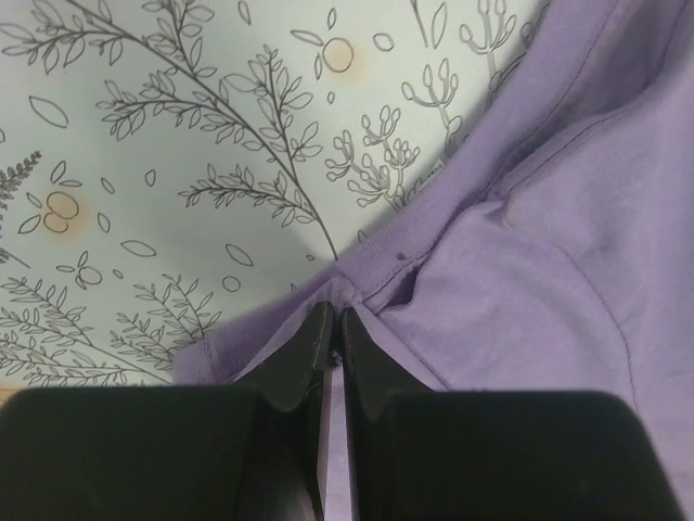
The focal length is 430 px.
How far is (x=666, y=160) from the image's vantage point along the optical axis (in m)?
0.136

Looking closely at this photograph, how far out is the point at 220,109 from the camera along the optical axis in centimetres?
12.3

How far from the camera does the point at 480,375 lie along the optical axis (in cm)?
18.0

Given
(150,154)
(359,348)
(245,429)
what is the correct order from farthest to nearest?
(150,154) → (359,348) → (245,429)

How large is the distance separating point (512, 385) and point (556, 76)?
12.5 cm

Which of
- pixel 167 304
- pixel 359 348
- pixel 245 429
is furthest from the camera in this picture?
pixel 167 304

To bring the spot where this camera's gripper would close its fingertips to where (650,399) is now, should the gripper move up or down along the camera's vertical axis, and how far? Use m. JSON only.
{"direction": "down", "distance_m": 0.050}

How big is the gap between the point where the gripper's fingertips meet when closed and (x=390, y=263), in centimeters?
2.7

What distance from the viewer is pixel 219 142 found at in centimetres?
12.8

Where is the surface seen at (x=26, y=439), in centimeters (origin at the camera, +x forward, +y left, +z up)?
(3.0, 2.3, -1.3)

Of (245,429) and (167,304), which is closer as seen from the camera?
(245,429)

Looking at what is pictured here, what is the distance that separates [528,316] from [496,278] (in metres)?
0.026

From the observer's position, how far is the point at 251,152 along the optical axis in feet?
0.427

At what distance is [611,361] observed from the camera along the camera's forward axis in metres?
0.186

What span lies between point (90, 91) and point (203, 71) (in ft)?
0.102

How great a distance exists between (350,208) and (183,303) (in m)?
0.067

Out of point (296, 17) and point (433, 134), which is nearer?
point (296, 17)

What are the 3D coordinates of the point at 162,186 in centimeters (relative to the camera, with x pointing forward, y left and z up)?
(13.0, 5.4, 2.4)

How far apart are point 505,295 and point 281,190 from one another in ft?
0.306

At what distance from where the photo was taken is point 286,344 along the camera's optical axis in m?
0.103

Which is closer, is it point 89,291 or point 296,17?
point 296,17

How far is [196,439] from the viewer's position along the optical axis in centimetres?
3.0

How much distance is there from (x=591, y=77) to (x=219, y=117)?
118mm

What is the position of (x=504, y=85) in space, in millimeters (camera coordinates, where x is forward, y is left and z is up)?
(135, -53, 57)

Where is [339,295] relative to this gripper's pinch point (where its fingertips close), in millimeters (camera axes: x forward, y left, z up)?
(2, -2, 7)

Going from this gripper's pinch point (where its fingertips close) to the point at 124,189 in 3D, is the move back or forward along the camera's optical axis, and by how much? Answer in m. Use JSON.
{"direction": "back", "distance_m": 0.021}

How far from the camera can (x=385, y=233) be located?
0.148 m
